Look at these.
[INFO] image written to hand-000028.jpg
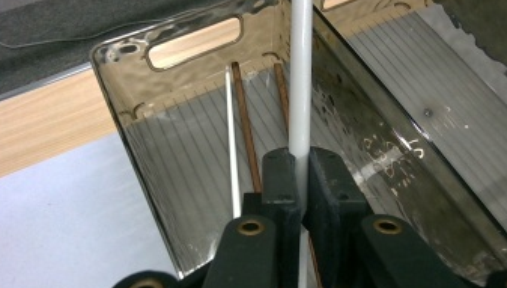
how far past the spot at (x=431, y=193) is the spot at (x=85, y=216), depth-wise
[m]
0.059 m.
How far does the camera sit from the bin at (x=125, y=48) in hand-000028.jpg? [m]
0.251 m.
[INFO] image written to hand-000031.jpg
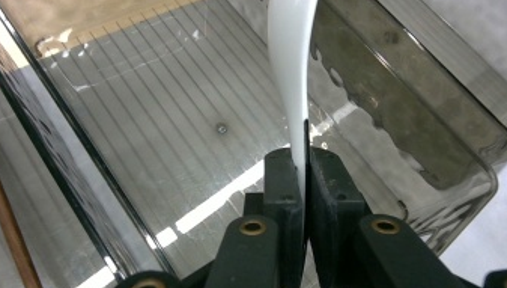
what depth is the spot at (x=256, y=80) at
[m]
0.252 m.
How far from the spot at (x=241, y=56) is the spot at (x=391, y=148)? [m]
0.133 m.
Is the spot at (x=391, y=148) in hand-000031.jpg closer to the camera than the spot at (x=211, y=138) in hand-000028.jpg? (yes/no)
Yes.
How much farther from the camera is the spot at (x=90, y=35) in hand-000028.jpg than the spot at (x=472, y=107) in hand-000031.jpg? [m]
1.057 m.
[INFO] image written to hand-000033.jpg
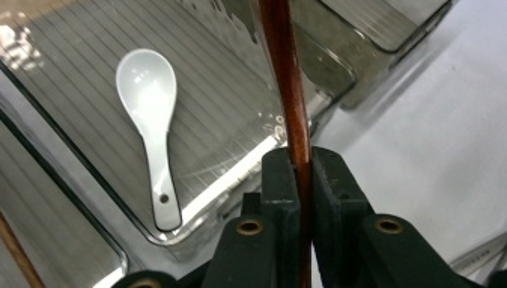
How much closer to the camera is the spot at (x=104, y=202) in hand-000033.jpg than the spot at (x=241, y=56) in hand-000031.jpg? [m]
0.035 m.
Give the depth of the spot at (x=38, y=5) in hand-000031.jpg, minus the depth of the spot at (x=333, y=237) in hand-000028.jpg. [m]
0.151 m.
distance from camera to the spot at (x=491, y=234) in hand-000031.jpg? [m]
0.228 m.
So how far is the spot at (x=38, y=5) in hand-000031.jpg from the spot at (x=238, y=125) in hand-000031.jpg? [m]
0.153 m.
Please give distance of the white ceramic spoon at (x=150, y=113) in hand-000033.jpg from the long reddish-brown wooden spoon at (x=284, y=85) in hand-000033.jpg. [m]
0.184 m.
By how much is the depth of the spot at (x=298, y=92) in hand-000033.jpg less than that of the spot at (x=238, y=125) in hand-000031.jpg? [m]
0.153 m.
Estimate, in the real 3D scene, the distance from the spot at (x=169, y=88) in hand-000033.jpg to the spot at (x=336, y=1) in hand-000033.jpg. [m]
0.209 m.
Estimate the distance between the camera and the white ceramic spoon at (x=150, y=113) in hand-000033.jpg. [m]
0.244 m.
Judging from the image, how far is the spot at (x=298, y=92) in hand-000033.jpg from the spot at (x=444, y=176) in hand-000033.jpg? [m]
0.242 m.
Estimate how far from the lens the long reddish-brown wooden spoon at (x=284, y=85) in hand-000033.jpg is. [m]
0.079 m.
